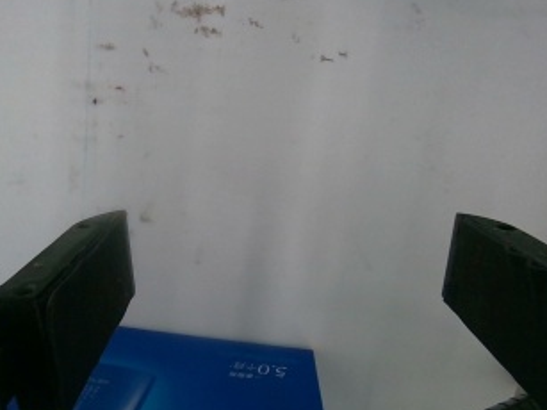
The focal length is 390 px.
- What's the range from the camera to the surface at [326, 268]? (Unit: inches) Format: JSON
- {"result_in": 9.7}
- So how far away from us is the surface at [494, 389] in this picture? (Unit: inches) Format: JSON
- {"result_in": 10.5}
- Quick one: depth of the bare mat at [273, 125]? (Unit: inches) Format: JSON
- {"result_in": 9.0}
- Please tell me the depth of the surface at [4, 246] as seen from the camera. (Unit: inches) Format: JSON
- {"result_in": 9.5}
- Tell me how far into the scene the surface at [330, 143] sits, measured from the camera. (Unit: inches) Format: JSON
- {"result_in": 9.1}
